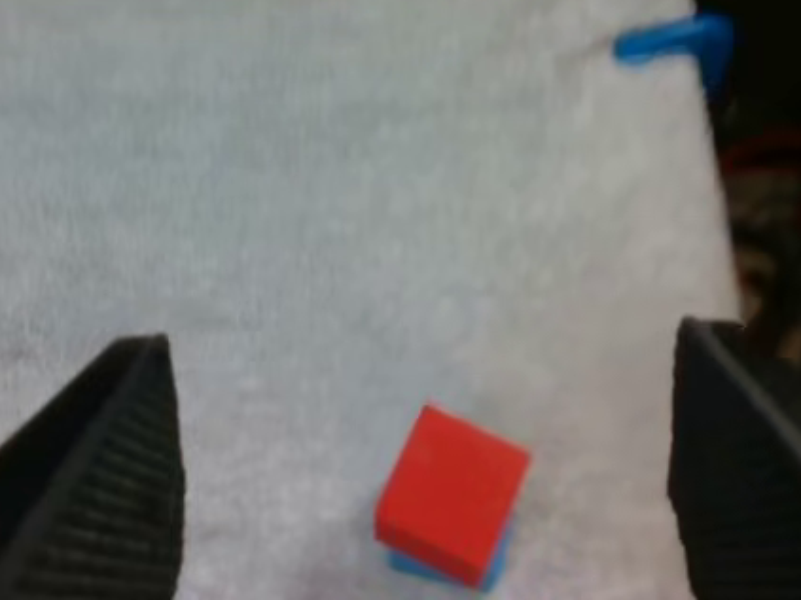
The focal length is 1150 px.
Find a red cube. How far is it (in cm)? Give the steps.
Location: (451, 491)
Endpoints: (421, 561), (482, 431)
Span in pixels = sqrt((482 - 421)^2 + (561 - 431)^2) = 144 px
True span ≈ 4.8 cm
Distance = focal length * true span / span in pixels = 1150 * 4.8 / 144 = 38.3 cm
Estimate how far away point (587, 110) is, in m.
0.534
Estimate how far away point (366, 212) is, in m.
0.507
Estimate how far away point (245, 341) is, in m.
0.477
